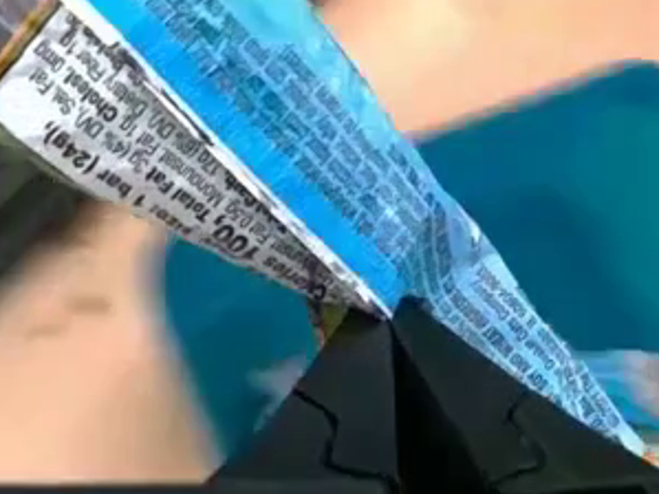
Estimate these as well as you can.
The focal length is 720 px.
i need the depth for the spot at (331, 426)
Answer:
Roughly 0.069 meters.
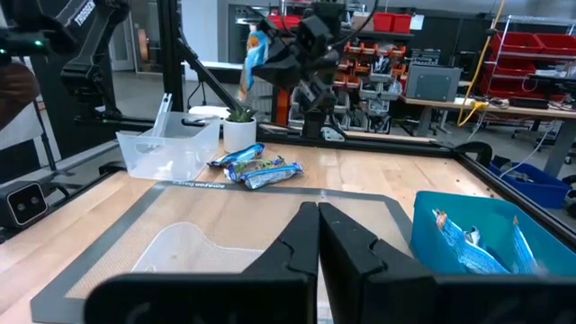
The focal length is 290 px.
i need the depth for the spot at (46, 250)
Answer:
Roughly 0.344 meters.
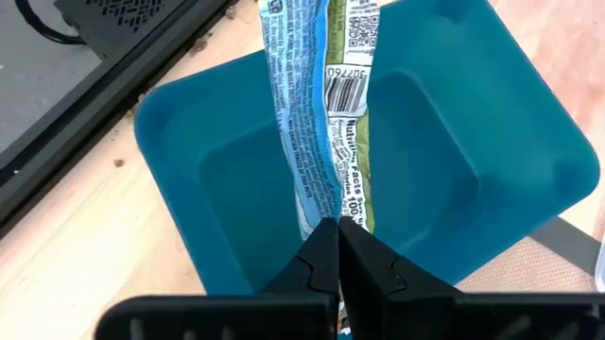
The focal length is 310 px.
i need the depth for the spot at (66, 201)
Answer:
Roughly 0.162 meters.
